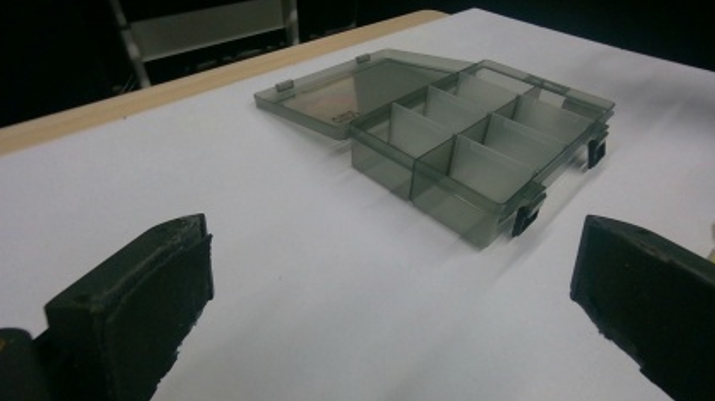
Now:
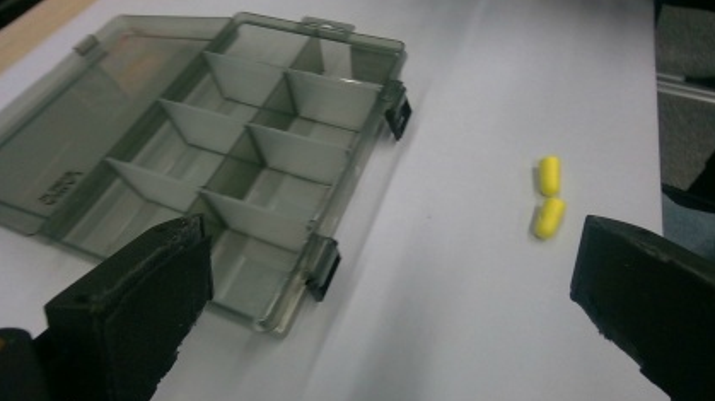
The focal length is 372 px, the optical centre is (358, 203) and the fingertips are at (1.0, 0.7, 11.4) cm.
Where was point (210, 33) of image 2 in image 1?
[453, 69]
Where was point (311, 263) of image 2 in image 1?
[529, 195]
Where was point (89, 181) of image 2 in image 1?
[370, 115]
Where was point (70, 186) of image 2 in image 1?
[352, 117]
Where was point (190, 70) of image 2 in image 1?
[447, 80]
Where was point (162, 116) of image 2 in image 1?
[423, 98]
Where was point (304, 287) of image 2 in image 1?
[515, 212]
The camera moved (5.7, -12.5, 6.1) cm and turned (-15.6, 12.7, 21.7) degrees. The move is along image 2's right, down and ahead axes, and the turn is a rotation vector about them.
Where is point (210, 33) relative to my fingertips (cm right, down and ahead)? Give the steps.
In image 1: (453, 69)
Lens distortion: small
With the camera's turn undone = (453, 69) rotated by (15.6, -12.7, -21.7) degrees = (294, -70)
Shift in y = -70 − 33 = -103 px
Pixels from centre = -70 − 203 = -273 px
Depth = (focal length × move down − pixels from centre × move ahead) / shift = (372 × (-12.5) − (-273) × 6.1) / (-103) = (-4650 − (-1665.3)) / (-103) = -2984.7 / (-103) = 29.0 cm
Right of the camera ≈ -11.6 cm
Down from the camera ≈ -13.4 cm
From the fingertips = (right, down, depth) − fingertips = (-11.6, -13.4, 29.0) − (1.0, 0.7, 11.4) = (-12.6, -14.1, 17.6) cm
Would the fingertips close on that exact spot? no
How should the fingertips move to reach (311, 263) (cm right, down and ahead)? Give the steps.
In image 1: (529, 195)
Lens distortion: small
With the camera's turn undone = (529, 195) rotated by (15.6, -12.7, -21.7) degrees = (412, 48)
Shift in y = 48 − 263 = -215 px
Pixels from centre = 48 − 203 = -155 px
Depth = (focal length × move down − pixels from centre × move ahead) / shift = (372 × (-12.5) − (-155) × 6.1) / (-215) = (-4650 − (-945.5)) / (-215) = -3704.5 / (-215) = 17.2 cm
Right of the camera = (x − centre x) × depth / focal length = (311 − 358) × 17.2 / 372 = -2.2 cm
Down from the camera = (y − centre y) × depth / focal length = (263 − 203) × 17.2 / 372 = 2.8 cm
From the fingertips = (right, down, depth) − fingertips = (-2.2, 2.8, 17.2) − (1.0, 0.7, 11.4) = (-3.2, 2.1, 5.8) cm
Would the fingertips close on that exact spot? no
